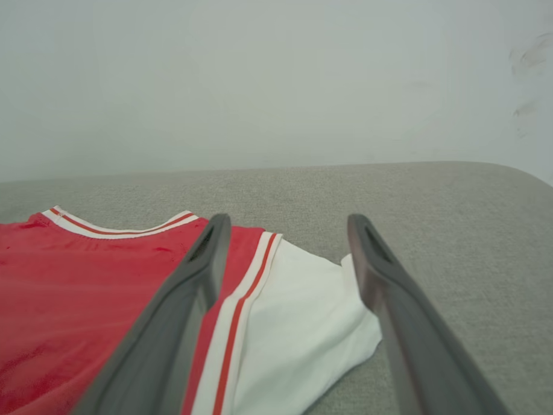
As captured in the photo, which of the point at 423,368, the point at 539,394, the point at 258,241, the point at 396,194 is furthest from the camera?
the point at 396,194

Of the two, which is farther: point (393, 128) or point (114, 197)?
point (393, 128)

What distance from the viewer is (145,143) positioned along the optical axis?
560mm

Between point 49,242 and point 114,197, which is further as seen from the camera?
point 114,197

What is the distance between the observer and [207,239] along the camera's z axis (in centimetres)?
9.5

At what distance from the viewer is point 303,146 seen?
55.2cm

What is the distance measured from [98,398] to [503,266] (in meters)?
0.274

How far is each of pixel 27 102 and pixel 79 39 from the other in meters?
0.166

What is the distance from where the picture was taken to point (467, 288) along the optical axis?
0.209 meters

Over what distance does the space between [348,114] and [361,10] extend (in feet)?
0.519

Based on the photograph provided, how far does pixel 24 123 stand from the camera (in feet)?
1.787

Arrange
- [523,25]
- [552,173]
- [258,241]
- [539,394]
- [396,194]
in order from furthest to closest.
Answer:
[552,173]
[523,25]
[396,194]
[258,241]
[539,394]

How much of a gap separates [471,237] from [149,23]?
20.67 inches

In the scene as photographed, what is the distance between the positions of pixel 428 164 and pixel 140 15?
0.481 m

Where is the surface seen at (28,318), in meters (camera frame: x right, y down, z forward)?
(-0.168, 0.076, 0.197)

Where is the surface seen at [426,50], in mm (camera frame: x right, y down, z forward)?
(241, -253, 458)

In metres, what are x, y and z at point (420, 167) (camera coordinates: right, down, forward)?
(0.188, -0.053, 0.380)

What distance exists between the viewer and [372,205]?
0.297 m

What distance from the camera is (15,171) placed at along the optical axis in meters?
0.601

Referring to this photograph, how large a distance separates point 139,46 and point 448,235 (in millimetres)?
517

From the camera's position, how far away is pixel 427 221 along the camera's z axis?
274mm

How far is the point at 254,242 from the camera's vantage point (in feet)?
0.817

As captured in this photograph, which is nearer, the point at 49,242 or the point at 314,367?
the point at 314,367
